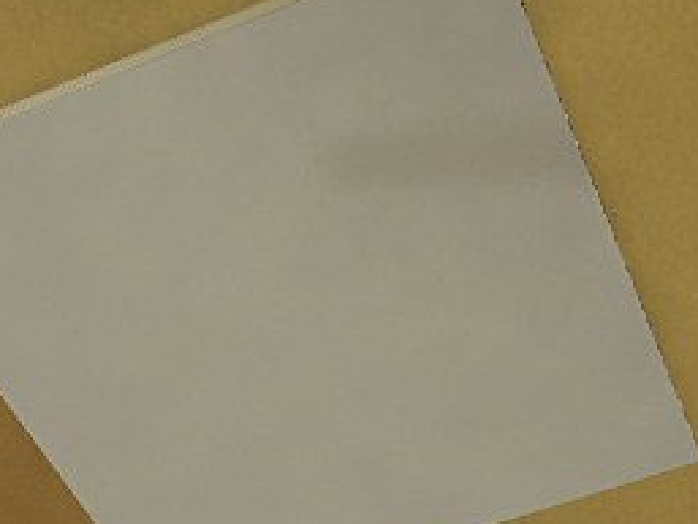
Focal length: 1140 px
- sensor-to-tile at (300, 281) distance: 144 millimeters.
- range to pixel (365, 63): 127 millimeters.
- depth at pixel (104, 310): 147 millimeters.
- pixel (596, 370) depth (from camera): 150 millimeters.
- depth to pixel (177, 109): 131 millimeters.
